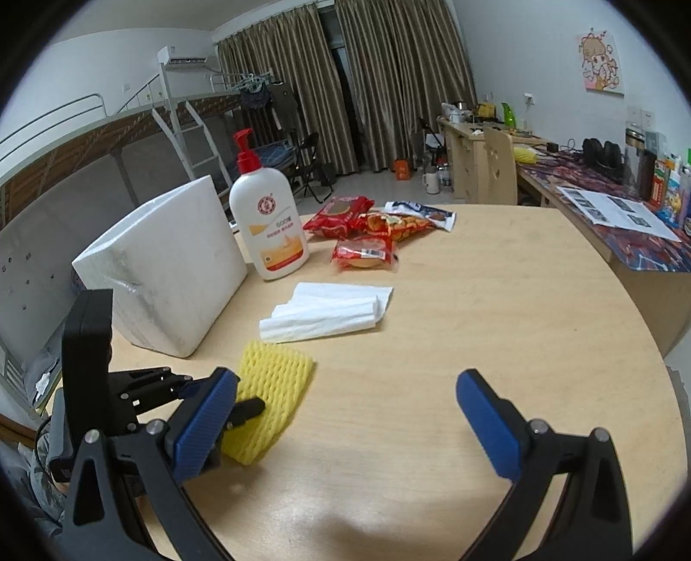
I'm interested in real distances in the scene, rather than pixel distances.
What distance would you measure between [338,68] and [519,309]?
3.796 metres

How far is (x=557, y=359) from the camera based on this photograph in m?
0.170

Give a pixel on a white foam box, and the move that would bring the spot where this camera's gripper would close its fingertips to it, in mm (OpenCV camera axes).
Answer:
[168, 267], offset (-187, -64, 102)

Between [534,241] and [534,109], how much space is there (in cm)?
170.2

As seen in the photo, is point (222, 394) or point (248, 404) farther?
point (248, 404)

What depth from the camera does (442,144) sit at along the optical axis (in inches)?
90.81

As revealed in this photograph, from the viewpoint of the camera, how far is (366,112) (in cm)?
277.2

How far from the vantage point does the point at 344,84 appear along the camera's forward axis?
106.91 inches

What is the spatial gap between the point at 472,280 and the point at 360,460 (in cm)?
21.8

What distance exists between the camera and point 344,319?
0.790ft

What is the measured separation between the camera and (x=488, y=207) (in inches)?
15.85

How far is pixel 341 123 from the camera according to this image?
2.964m

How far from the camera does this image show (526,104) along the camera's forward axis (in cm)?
116.7

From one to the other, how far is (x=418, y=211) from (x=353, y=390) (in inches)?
11.99

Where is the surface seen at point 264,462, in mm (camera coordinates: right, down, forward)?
(-60, 126, 162)

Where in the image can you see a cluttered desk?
(626, 215)

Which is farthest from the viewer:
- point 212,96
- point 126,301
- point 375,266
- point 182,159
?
point 212,96

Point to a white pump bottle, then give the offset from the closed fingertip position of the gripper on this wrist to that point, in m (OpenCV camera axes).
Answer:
(267, 215), offset (-0.093, -0.130, 0.167)

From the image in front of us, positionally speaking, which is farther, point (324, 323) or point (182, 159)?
point (182, 159)

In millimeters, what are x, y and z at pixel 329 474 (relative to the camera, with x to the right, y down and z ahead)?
(-11, 123, 150)
